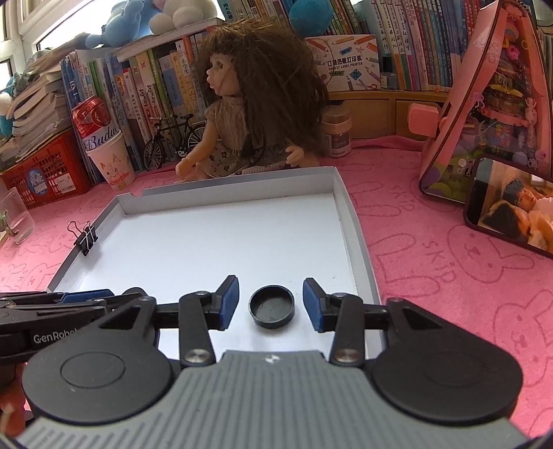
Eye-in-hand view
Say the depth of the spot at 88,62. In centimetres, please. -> 33.6
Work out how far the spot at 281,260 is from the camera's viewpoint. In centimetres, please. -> 23.0
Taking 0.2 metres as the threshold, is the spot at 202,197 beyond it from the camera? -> yes
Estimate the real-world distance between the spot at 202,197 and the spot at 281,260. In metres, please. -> 0.142
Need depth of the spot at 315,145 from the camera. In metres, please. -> 0.323
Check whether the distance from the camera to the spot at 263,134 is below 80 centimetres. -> yes
